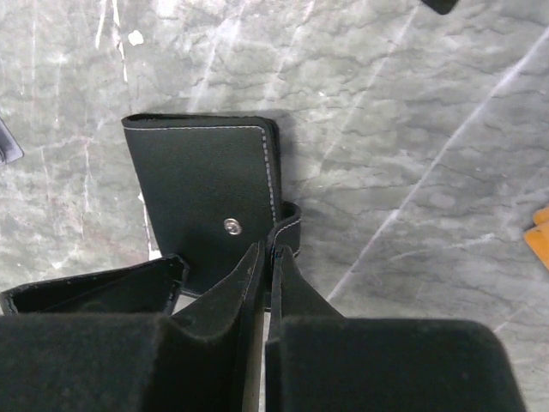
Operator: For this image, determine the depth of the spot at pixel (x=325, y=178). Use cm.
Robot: 16.9
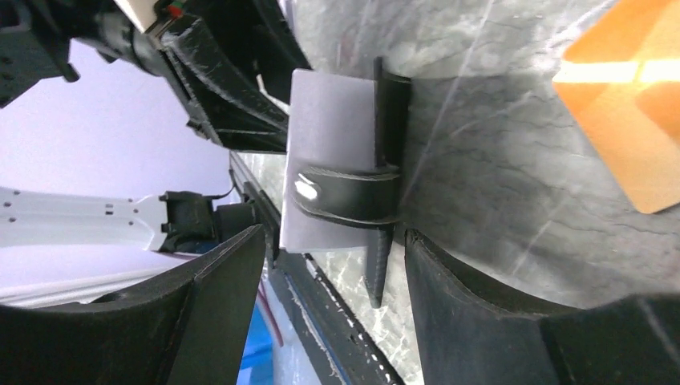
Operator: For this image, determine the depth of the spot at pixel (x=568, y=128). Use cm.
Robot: 12.3
